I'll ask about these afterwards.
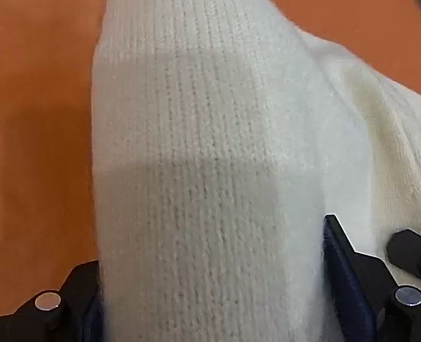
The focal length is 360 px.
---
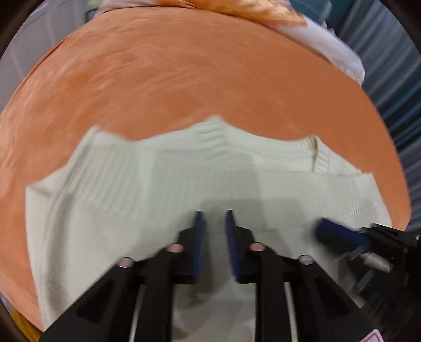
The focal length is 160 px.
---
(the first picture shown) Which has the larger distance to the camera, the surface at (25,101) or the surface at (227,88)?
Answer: surface at (25,101)
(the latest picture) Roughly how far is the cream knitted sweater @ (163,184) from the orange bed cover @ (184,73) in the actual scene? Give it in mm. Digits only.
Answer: 202
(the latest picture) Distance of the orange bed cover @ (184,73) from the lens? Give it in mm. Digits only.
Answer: 220
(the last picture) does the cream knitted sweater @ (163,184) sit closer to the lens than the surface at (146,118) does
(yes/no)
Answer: yes
